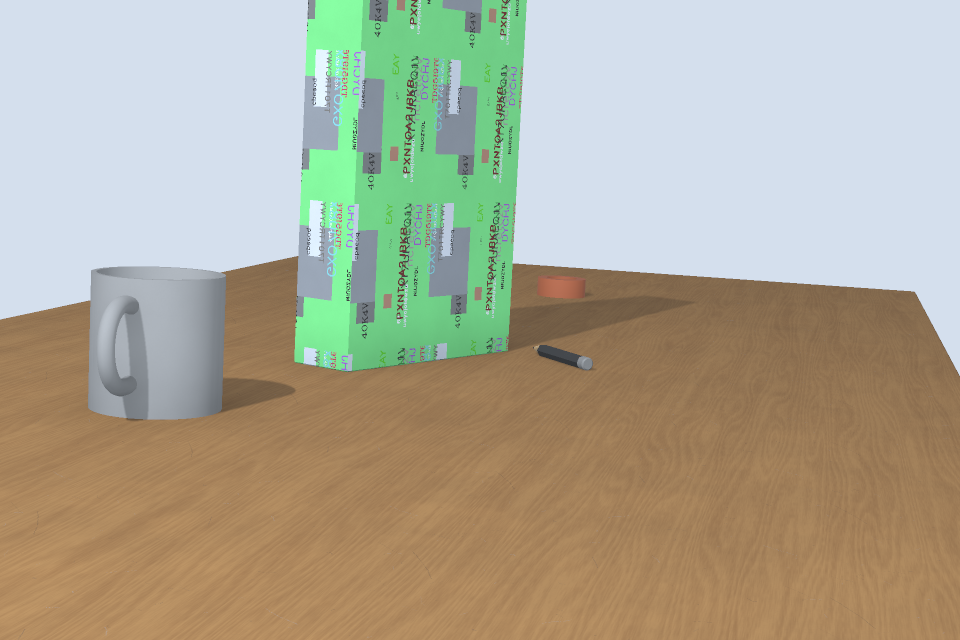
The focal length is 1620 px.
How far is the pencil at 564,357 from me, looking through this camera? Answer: Approx. 1.226m.
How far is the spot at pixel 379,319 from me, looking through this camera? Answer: Approx. 1.158m.
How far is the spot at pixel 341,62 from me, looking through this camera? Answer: Approx. 1.122m.
